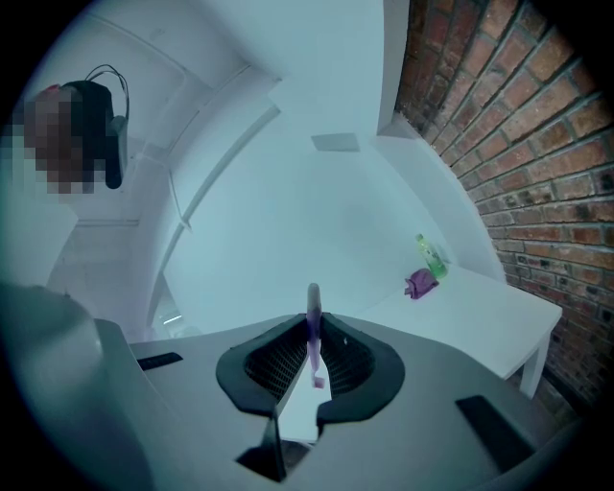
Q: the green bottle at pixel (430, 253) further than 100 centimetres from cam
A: No.
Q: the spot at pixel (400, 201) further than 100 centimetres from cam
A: No.
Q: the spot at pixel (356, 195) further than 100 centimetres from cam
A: No.
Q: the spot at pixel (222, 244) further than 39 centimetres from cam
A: Yes.
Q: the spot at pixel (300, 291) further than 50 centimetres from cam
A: Yes.
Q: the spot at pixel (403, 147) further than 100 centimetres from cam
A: No.
